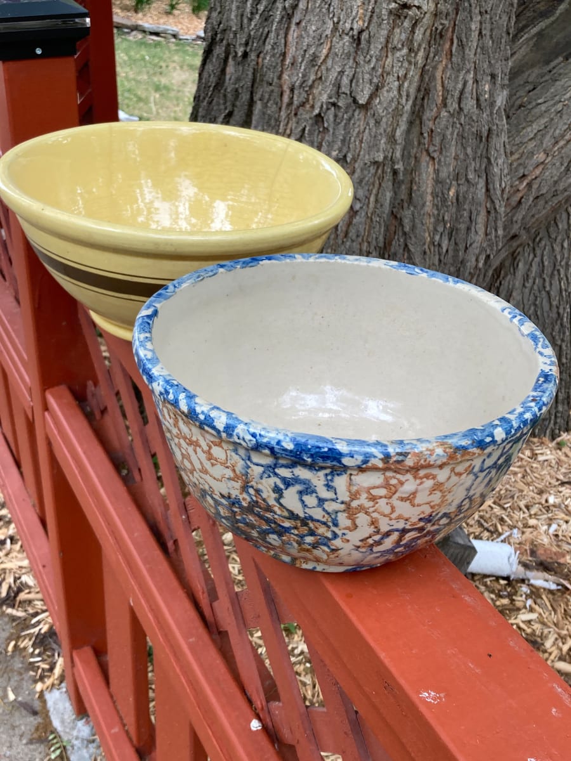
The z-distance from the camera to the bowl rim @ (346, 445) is 0.568 m.
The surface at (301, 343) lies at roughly 0.791 m from the camera.
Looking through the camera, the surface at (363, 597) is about 0.631 m away.
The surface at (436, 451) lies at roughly 0.572 m from the camera.
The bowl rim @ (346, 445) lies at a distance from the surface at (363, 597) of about 0.112 m.
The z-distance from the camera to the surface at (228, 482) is 0.608 m.
